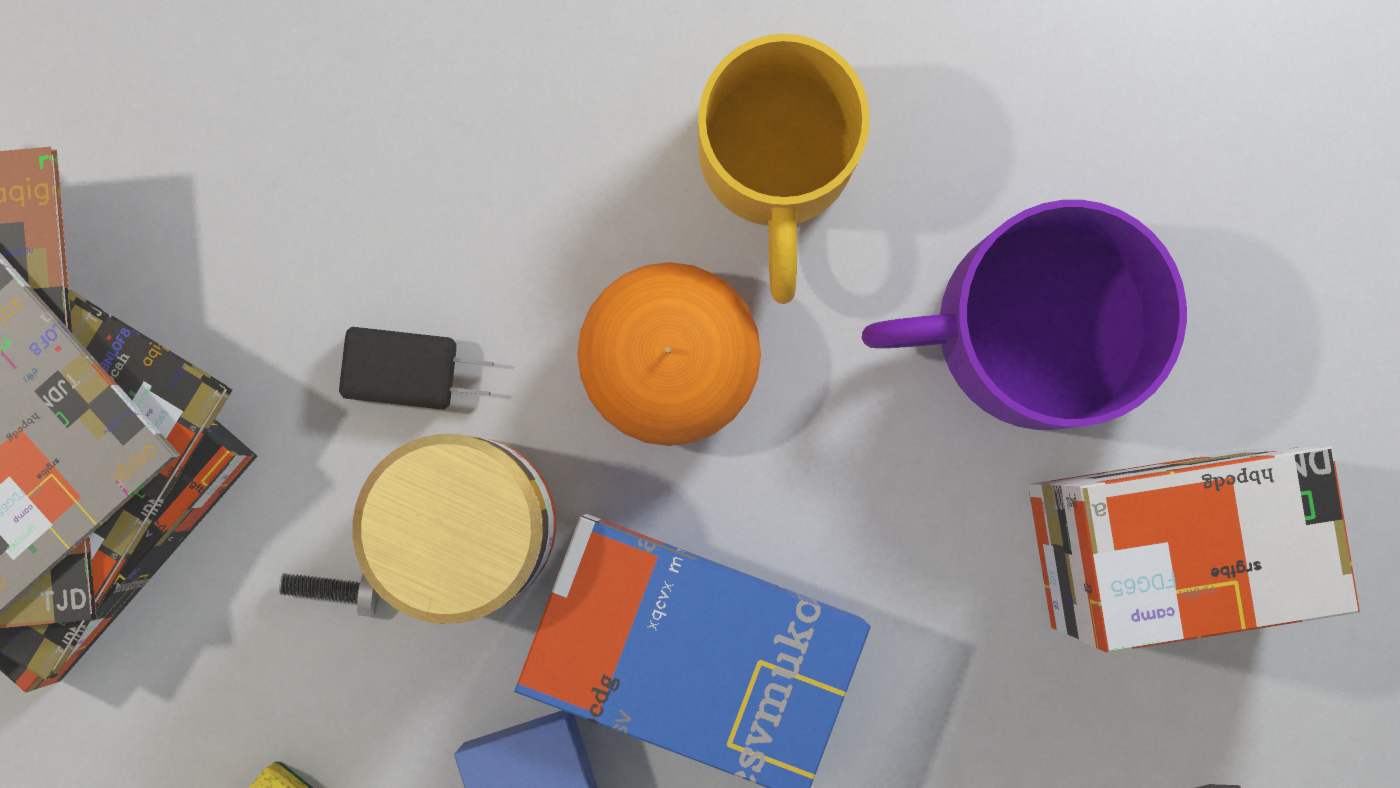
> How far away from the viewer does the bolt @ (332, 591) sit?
Looks like 1110 mm.
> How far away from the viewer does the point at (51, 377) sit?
Looks like 1027 mm.
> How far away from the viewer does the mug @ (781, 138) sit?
Looks like 1126 mm.
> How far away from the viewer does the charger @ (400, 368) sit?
Looks like 1104 mm.
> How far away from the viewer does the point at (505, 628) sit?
Looks like 1124 mm.
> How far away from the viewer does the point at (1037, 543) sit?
Looks like 1125 mm.
